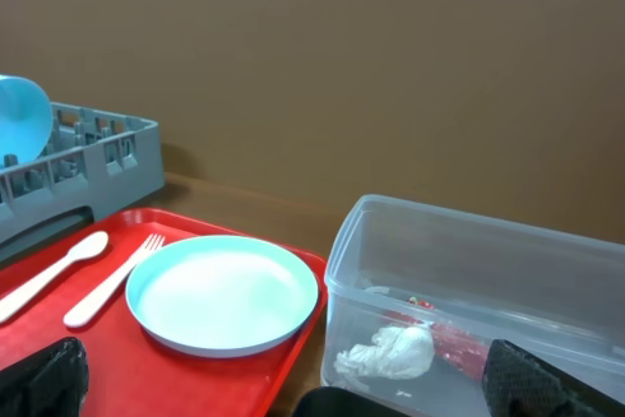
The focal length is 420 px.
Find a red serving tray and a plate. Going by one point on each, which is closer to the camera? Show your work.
Red serving tray: pixel (163, 393), depth ≈ 30.3 cm
Plate: pixel (222, 290), depth ≈ 42.0 cm
Comparison: 30.3 < 42.0
Closer: red serving tray
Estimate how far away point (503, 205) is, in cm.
54.5
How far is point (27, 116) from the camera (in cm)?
49.5
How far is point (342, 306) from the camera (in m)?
0.284
